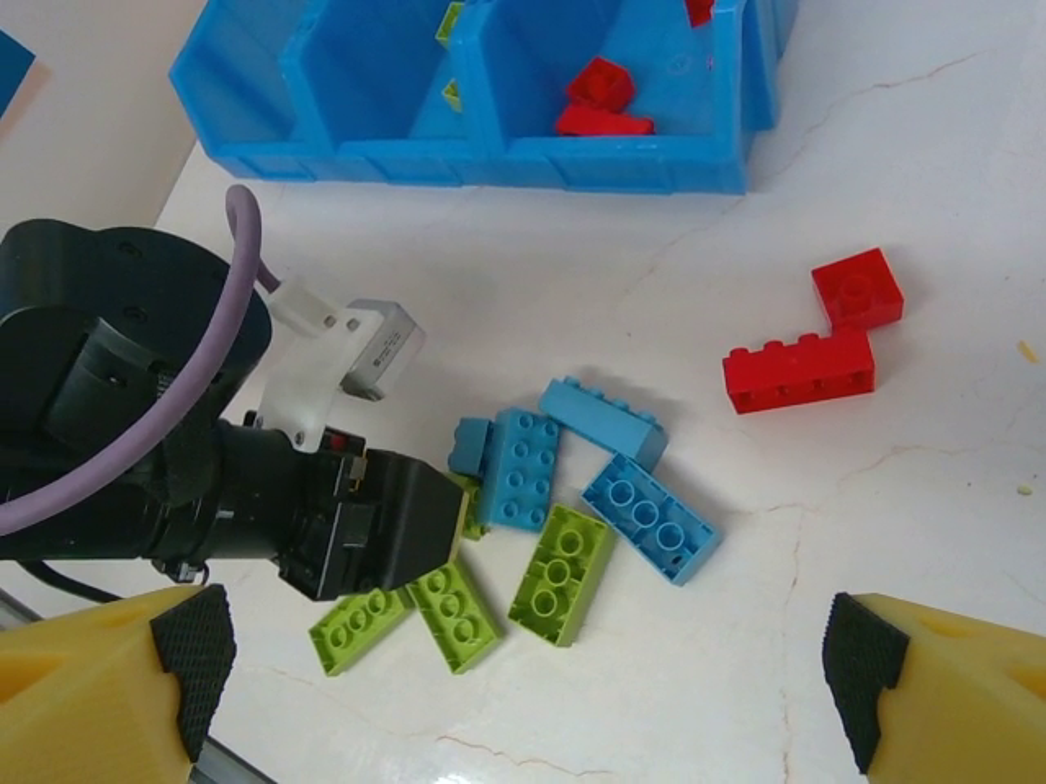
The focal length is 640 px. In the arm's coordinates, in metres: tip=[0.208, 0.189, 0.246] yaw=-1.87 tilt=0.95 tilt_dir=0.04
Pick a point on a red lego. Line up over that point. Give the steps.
Red lego: pixel (814, 368)
Going straight down, the gripper lands at: (749, 655)
Gap right in the picture ≈ 0.048 m
Gap up in the picture ≈ 0.119 m
Picture right, in the arm's axes = (cos(yaw), sin(yaw)) = (cos(-1.87), sin(-1.87)) = (-0.295, -0.956)
Picture up, in the arm's axes = (-sin(yaw), cos(yaw)) = (0.956, -0.295)
Move = gap right × picture right + gap up × picture up = 0.048 × (-0.295, -0.956) + 0.119 × (0.956, -0.295) = (0.100, -0.081) m
Target = tip + move = (0.208, 0.189) + (0.100, -0.081) = (0.308, 0.108) m
Length of the move = √(0.100² + (-0.081)²) = 0.129 m
Lined up to begin with (within 0.02 m)? 0.129 ≥ 0.02, so no
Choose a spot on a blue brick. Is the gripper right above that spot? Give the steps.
Blue brick: pixel (626, 497)
Going straight down, the gripper lands at: (749, 655)
Gap right in the picture ≈ -0.048 m
Gap up in the picture ≈ 0.074 m
Picture right, in the arm's axes = (cos(yaw), sin(yaw)) = (cos(-1.87), sin(-1.87)) = (-0.295, -0.956)
Picture up, in the arm's axes = (-sin(yaw), cos(yaw)) = (0.956, -0.295)
Move = gap right × picture right + gap up × picture up = -0.048 × (-0.295, -0.956) + 0.074 × (0.956, -0.295) = (0.085, 0.024) m
Target = tip + move = (0.208, 0.189) + (0.085, 0.024) = (0.293, 0.213) m
Length of the move = √(0.085² + 0.024²) = 0.088 m
Lined up (within 0.02 m)? 0.088 ≥ 0.02, so no
